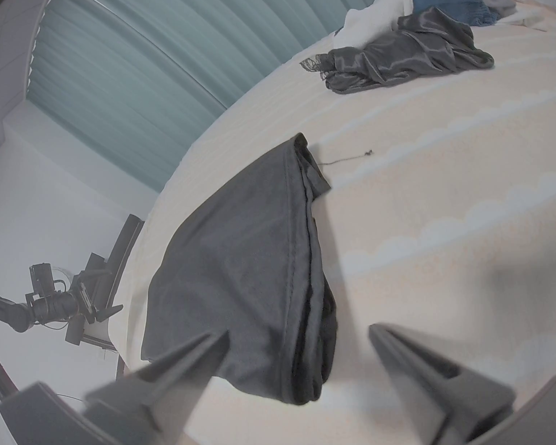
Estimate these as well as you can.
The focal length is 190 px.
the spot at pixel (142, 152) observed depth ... 183.9 cm.
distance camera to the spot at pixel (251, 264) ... 16.5 cm.
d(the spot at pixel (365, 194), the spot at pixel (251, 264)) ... 11.2 cm.
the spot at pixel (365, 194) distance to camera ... 13.0 cm.
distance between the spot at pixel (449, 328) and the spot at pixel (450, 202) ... 7.1 cm.
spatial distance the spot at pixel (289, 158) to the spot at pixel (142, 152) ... 240.0 cm.
